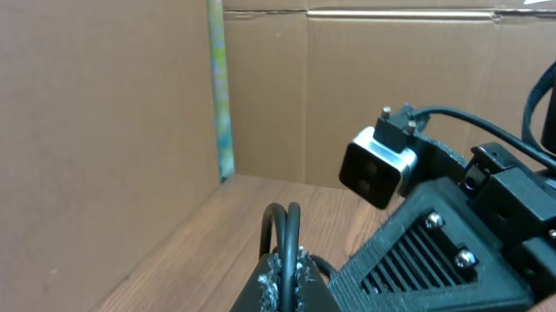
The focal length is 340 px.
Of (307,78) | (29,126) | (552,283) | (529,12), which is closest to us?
(552,283)

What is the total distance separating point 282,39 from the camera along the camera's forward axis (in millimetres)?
795

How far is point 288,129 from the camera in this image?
88.5 cm

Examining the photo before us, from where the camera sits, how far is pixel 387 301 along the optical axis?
13.4cm

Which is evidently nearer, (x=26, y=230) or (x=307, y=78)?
(x=26, y=230)

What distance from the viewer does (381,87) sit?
758 millimetres

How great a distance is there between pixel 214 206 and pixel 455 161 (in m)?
0.720

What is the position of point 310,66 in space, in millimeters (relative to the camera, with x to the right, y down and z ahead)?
(79, -215, 795)

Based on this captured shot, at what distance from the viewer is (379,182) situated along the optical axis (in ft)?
0.676

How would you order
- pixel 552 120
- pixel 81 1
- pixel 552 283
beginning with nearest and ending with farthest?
pixel 552 283
pixel 552 120
pixel 81 1

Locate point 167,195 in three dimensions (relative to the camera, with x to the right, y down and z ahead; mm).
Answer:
(-236, 84, 724)

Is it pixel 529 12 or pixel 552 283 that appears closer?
pixel 552 283

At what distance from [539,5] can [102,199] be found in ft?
2.824

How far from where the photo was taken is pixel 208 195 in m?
0.887

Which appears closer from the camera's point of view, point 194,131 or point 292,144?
point 194,131

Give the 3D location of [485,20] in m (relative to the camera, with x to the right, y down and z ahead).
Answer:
(0.412, -0.270, 0.638)

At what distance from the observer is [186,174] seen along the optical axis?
0.783 meters

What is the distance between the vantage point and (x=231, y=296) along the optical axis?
22.81 inches

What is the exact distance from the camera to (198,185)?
842 millimetres

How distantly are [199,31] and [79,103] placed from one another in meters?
0.347

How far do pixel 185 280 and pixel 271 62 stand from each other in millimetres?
529

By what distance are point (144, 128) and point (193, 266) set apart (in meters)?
0.278
